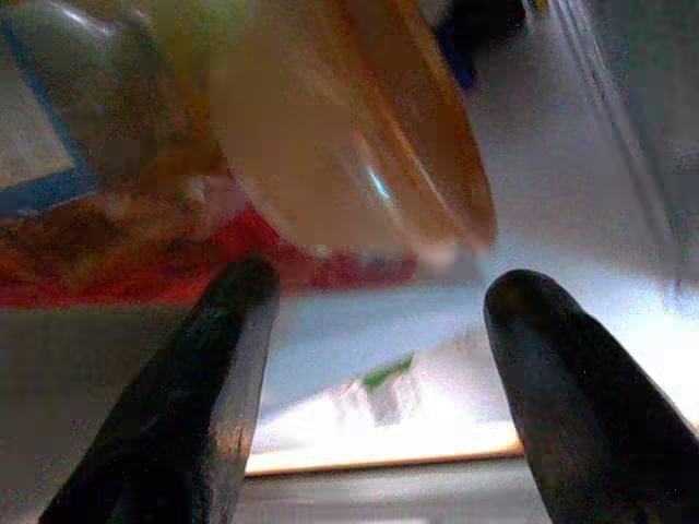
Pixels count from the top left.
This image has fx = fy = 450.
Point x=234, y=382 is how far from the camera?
It's about 6.7cm away.
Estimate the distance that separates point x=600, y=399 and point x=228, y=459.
About 5.5cm, straight-line.
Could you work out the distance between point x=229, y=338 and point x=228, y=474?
2.1cm
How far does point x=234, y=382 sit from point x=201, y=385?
~0.6cm
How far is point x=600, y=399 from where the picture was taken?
6.2cm.
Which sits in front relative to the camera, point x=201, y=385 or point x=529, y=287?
I'd say point x=201, y=385.
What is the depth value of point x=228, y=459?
I'd say 6.7cm.
